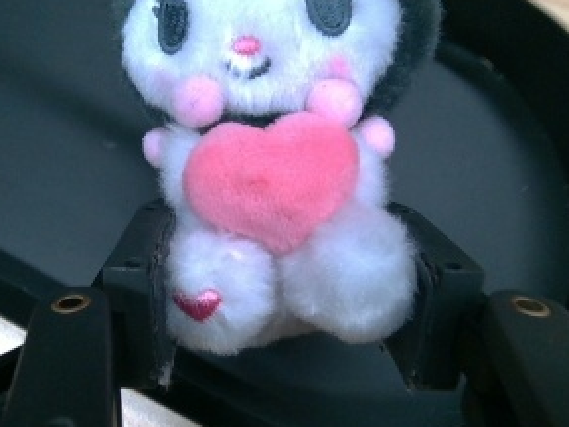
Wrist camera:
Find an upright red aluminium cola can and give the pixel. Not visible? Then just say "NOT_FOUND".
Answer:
NOT_FOUND
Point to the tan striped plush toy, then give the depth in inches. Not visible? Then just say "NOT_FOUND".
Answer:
NOT_FOUND
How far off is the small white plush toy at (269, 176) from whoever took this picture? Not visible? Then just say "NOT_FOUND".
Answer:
about 2.4 inches
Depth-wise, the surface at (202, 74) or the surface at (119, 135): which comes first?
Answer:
the surface at (202, 74)
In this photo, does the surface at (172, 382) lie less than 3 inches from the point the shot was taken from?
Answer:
nope
